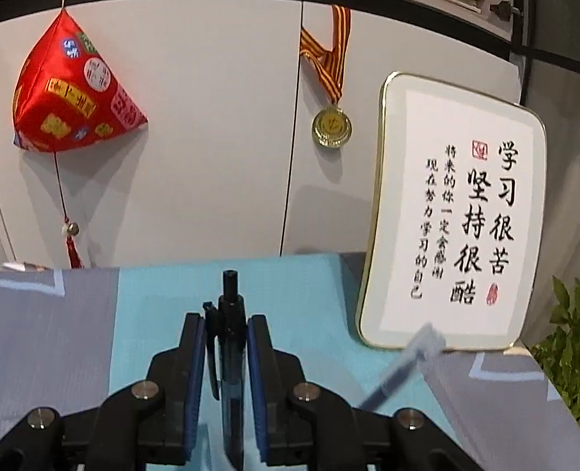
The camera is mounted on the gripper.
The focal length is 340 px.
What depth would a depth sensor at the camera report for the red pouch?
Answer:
Close to 0.300 m.
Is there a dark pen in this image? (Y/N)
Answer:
Y
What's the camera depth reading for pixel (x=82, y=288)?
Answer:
Estimated at 0.296 m.
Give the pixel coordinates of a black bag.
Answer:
No black bag in view, so I can't say.
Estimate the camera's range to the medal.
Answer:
The camera is 0.523 m from the medal.
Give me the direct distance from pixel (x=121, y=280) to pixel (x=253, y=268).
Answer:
I get 0.142 m.
